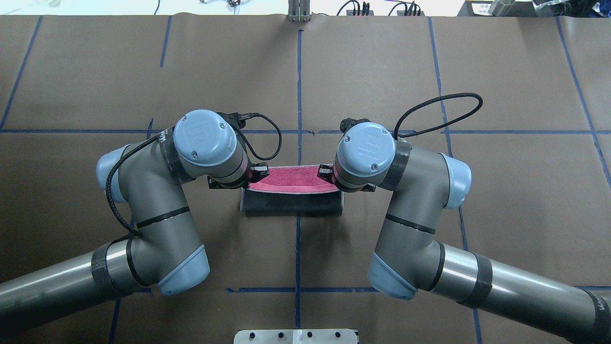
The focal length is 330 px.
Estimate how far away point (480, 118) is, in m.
0.92
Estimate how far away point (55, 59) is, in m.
0.98
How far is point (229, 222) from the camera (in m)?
0.81
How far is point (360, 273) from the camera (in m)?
0.77
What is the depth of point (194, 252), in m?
0.47
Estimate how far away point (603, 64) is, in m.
0.98
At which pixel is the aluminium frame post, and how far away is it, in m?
(299, 10), 0.989 m
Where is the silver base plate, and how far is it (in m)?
(244, 336), 0.709 m
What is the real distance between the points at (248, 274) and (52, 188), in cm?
54.1
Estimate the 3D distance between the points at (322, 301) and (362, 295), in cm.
9.2
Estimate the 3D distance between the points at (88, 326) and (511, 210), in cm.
101.4
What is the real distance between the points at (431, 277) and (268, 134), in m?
0.56
